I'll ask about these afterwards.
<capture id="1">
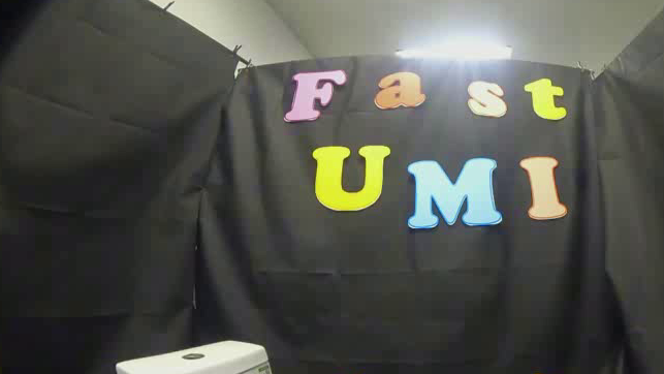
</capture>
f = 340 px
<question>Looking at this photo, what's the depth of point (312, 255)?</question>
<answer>1.30m</answer>
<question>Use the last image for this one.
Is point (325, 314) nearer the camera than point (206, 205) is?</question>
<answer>yep</answer>
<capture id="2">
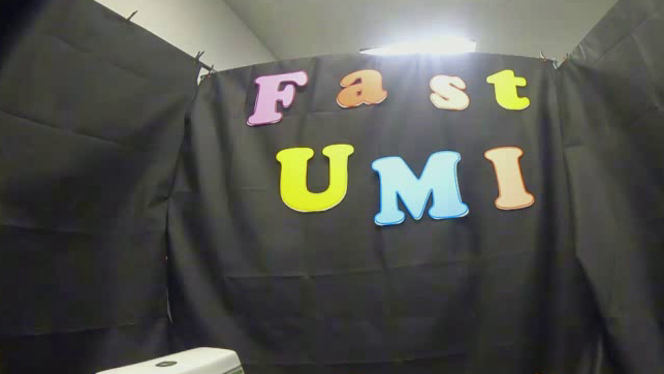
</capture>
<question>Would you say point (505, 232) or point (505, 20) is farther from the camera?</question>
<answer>point (505, 20)</answer>
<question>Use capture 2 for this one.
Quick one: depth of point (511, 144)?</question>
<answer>1.28m</answer>
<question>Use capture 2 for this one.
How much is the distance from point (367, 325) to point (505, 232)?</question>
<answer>0.64m</answer>
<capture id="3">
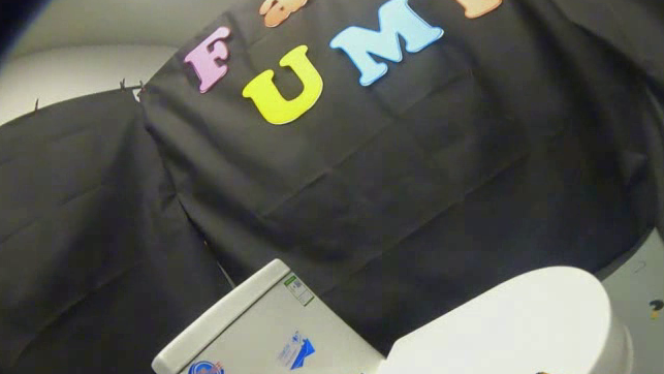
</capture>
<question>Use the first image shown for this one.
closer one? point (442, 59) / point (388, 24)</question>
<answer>point (442, 59)</answer>
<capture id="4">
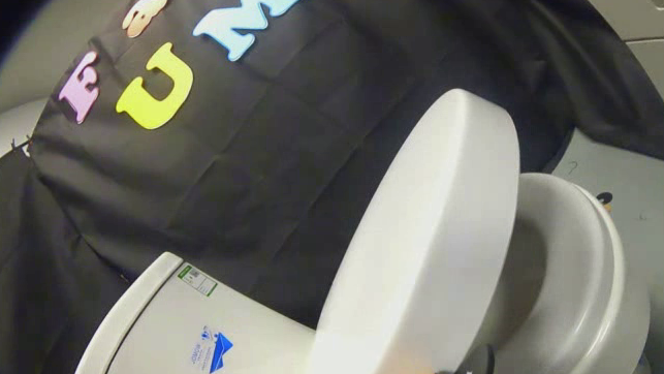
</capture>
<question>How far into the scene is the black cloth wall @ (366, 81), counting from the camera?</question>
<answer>0.99m</answer>
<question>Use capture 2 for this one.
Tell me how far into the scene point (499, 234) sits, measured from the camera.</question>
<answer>1.11m</answer>
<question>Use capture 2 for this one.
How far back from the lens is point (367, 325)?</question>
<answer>1.08m</answer>
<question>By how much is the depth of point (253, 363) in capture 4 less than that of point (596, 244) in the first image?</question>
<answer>0.56m</answer>
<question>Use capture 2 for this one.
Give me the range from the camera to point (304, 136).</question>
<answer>1.57m</answer>
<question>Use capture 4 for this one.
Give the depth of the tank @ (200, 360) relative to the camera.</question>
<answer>0.33m</answer>
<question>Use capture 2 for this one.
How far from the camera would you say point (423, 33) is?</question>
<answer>3.08m</answer>
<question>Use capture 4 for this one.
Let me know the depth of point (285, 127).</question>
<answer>1.04m</answer>
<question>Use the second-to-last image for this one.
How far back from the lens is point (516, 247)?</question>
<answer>0.95m</answer>
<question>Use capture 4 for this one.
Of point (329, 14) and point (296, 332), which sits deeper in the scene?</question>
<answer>point (329, 14)</answer>
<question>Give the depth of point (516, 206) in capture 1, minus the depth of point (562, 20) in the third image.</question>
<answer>0.31m</answer>
